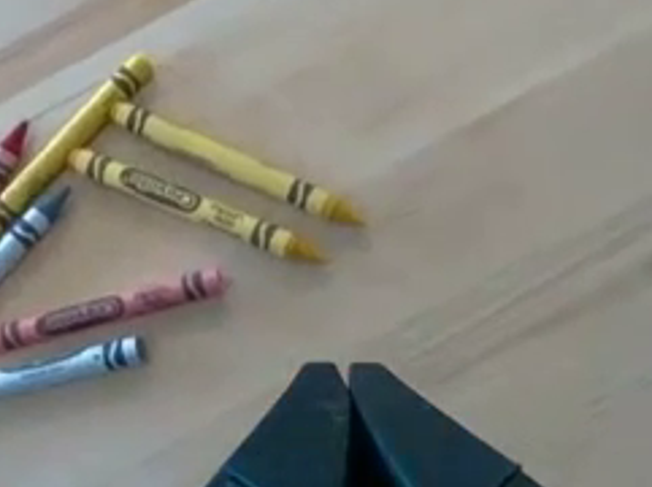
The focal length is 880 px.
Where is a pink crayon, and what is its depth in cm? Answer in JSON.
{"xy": [201, 285], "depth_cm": 27.7}
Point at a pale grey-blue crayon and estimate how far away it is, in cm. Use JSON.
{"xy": [28, 231], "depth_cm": 28.9}
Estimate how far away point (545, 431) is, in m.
0.253
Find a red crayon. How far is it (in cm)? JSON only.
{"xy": [4, 155], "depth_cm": 29.8}
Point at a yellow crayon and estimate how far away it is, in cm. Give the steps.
Position in the image: (239, 166)
Opposite edges: (110, 109), (362, 221)
Span in the image = √((362 − 110)² + (221 − 109)²) = 276 px
Real span ≈ 9.3 cm
Depth = focal length × real span / span in the image = 880 × 9.3 / 276 = 29.7 cm
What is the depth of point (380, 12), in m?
0.296
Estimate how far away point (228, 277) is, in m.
0.280
